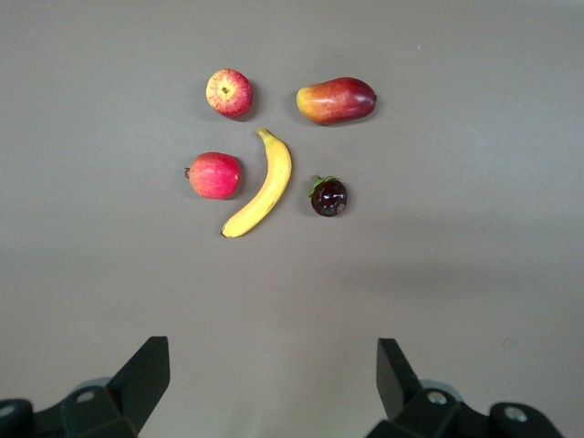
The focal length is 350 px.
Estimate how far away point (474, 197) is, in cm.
59.3
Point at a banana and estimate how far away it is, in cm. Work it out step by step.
Position in the image: (265, 186)
Endpoints: (245, 233), (278, 139)
Size in the image = √((278 − 245)² + (233 − 139)²) = 100 px
Actual size ≈ 16.4 cm
Depth = focal length × actual size ÷ size in the image = 350 × 16.4 ÷ 100 = 57.4 cm
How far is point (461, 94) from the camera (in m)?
0.571
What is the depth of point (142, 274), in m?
0.646
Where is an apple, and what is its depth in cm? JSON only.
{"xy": [228, 92], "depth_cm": 53.2}
